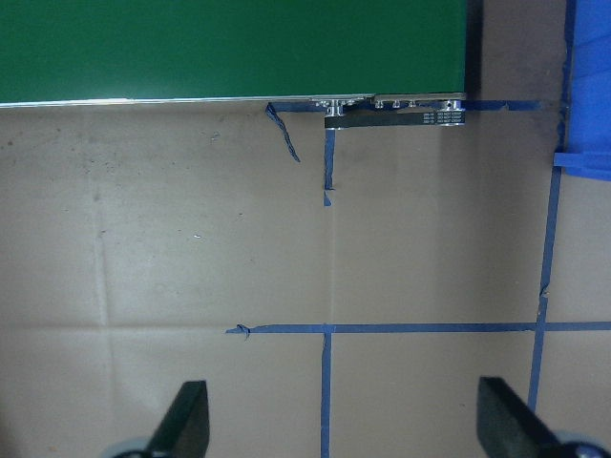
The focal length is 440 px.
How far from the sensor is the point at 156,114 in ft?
1.480

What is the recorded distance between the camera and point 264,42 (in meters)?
0.372

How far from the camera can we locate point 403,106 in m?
0.389

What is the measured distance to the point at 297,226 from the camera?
1.553 ft

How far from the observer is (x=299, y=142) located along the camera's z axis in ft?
1.500

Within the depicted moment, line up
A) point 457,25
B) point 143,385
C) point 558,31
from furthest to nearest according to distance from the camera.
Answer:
1. point 143,385
2. point 558,31
3. point 457,25

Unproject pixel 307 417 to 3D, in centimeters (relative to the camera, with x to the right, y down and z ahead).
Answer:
(0.0, 21.8, 51.4)

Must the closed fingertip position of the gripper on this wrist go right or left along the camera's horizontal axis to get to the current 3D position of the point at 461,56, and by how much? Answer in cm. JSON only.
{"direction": "right", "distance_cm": 11.8}

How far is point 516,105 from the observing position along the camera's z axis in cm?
45.1

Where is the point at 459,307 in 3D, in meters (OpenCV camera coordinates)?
(0.168, 0.087, 0.490)

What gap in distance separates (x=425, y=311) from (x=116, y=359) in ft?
1.147

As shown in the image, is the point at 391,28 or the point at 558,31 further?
the point at 558,31

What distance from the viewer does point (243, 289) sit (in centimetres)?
48.6

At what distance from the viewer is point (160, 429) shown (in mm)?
115

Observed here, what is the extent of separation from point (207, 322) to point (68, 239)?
0.173 meters

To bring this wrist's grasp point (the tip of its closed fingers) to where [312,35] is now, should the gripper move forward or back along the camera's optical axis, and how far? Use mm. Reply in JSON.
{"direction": "forward", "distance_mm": 212}

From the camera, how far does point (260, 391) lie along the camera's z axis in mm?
508

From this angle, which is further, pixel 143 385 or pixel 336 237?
pixel 143 385

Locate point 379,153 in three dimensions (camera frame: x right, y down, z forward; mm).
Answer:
(74, -79, 459)

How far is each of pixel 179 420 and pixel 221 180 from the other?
36.4cm

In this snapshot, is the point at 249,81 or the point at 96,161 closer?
the point at 249,81

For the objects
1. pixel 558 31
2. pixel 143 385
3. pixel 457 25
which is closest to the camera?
pixel 457 25

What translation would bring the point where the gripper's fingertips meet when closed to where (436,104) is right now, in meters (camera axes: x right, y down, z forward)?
(0.100, -0.165, 0.223)

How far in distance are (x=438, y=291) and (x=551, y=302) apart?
4.98 inches

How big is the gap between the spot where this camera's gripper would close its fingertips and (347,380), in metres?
0.365

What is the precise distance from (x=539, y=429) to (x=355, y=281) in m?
0.373

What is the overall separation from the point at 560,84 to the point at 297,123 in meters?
0.269
